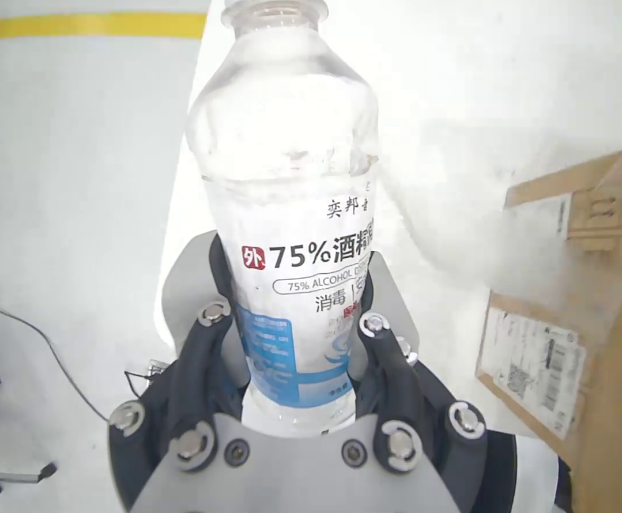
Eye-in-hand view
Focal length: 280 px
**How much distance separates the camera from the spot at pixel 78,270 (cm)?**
Around 104.1 centimeters.

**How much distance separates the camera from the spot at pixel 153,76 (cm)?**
Around 98.5 centimeters.

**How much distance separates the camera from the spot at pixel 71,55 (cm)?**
Around 99.6 centimeters.

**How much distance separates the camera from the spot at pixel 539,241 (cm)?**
Around 26.7 centimeters.

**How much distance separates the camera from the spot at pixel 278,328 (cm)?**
Around 10.0 centimeters.

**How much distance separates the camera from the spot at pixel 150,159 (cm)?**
Around 100.7 centimeters.

